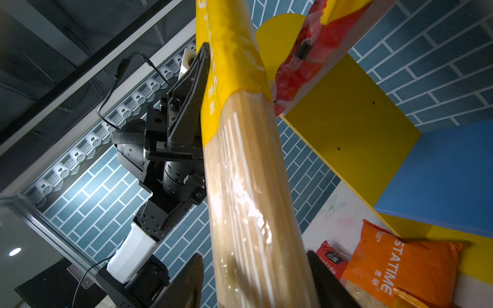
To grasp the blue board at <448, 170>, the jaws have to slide right.
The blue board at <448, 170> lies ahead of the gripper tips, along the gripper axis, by 7.1 inches.
